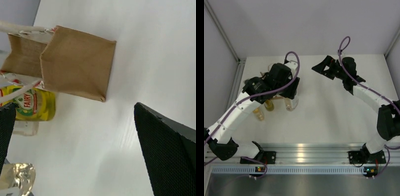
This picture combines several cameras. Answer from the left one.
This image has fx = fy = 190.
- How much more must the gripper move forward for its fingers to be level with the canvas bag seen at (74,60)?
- 19.3 cm along the approach axis.
